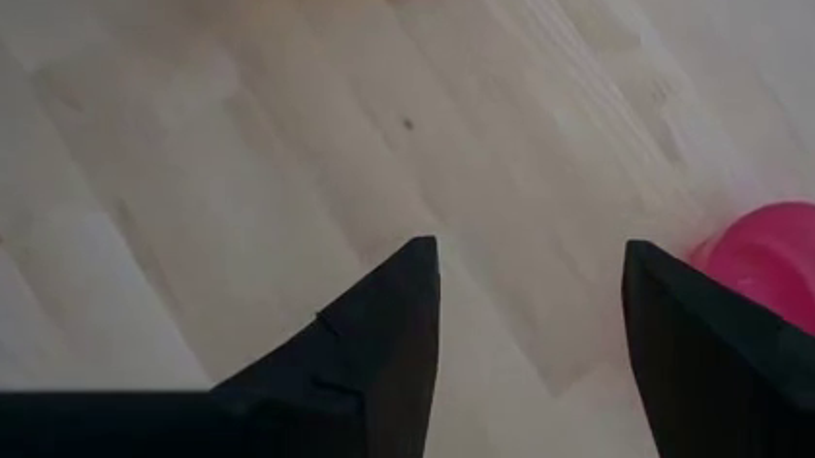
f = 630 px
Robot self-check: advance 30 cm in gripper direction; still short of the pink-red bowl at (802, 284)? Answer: nope
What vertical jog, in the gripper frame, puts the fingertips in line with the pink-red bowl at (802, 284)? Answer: down 12.5 cm
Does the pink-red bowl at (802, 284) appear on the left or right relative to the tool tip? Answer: right
